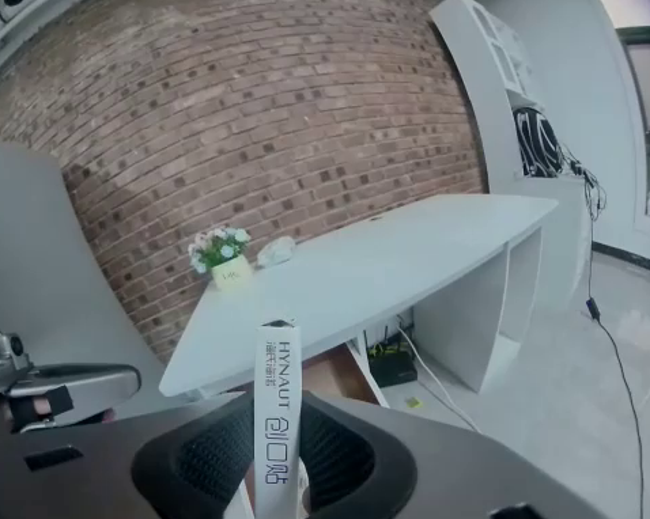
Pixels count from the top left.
**Question:** Would you say the point at 165,425 or the point at 259,133 is farther from the camera?
**Answer:** The point at 259,133

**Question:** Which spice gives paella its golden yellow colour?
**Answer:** Saffron

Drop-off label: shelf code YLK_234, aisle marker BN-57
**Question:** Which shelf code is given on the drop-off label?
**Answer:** The shelf code on the label is YLK_234.

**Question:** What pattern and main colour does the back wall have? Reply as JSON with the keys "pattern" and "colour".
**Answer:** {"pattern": "brick", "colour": "reddish brown"}

**Question:** From the camera's viewpoint, is the slim white box seen at 276,446 closer in than the point at 335,294? Answer yes or no.
**Answer:** Yes

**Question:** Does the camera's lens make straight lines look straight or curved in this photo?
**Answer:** Curved, like a wide-angle lens

**Question:** From where this photo was taken, how far away is the point at 129,129? (Unit: cm)
**Answer:** About 50.3 cm

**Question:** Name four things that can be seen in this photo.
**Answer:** Desk, potted flowers, cables, open drawer

